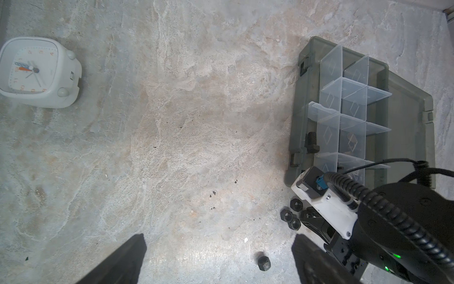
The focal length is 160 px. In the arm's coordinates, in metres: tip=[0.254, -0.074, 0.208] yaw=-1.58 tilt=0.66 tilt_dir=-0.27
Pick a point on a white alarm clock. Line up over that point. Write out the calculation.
White alarm clock: pixel (37, 72)
Where the gripper would land: (196, 200)
Gap right in the picture ≈ -0.242 m
Gap up in the picture ≈ 0.185 m
Picture right, in the arm's axes = (cos(yaw), sin(yaw)) = (cos(-1.58), sin(-1.58)) = (-0.009, -1.000)
Picture up, in the arm's axes = (-sin(yaw), cos(yaw)) = (1.000, -0.009)
Move = gap right × picture right + gap up × picture up = -0.242 × (-0.009, -1.000) + 0.185 × (1.000, -0.009) = (0.187, 0.240) m
Target = tip + move = (0.254, -0.074) + (0.187, 0.240) = (0.441, 0.166) m
Length of the move = √(0.187² + 0.240²) = 0.304 m
Lined up already (within 0.02 m)? 0.304 ≥ 0.02, so no
